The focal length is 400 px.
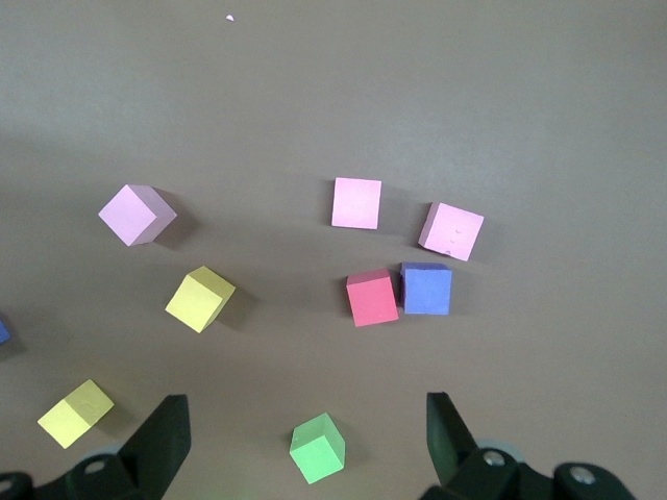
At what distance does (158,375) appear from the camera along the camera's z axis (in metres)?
0.641

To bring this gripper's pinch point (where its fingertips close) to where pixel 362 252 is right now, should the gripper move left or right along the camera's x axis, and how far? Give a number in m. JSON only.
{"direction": "right", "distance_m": 0.049}

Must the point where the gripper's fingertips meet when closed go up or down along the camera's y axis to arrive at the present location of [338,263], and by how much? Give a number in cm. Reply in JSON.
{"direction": "up", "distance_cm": 4.3}

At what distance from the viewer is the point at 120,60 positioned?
57.0 cm

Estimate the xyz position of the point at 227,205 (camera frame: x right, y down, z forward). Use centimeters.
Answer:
(-15.9, -6.7, 59.3)

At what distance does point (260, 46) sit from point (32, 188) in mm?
406

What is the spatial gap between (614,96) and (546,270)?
247 mm

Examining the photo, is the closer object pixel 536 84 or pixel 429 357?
pixel 536 84

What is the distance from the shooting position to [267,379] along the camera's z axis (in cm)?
63.0

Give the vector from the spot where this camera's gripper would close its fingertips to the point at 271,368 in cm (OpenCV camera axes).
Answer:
(-9.0, 12.2, 46.3)

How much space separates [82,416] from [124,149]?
0.404m

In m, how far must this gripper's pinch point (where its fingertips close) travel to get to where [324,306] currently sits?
0.443

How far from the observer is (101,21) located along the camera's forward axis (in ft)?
1.850

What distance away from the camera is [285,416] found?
63.7 cm

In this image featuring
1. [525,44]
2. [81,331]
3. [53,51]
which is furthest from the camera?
[81,331]

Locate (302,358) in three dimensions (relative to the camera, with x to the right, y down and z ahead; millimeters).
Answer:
(-51, 165, 621)

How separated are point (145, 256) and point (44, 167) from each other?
201 mm

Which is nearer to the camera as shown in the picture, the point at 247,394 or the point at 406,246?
the point at 406,246

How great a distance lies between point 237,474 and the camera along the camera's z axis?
0.660 meters

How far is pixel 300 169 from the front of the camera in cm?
57.7

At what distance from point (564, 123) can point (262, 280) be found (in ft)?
1.567

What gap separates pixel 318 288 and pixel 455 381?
0.252 m

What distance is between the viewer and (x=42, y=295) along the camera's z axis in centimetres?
63.3

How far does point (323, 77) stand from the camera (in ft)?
1.822

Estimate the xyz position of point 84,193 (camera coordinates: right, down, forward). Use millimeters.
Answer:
(-379, -88, 603)

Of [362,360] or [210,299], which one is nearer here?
[210,299]

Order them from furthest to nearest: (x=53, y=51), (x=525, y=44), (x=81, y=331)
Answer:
(x=81, y=331)
(x=53, y=51)
(x=525, y=44)
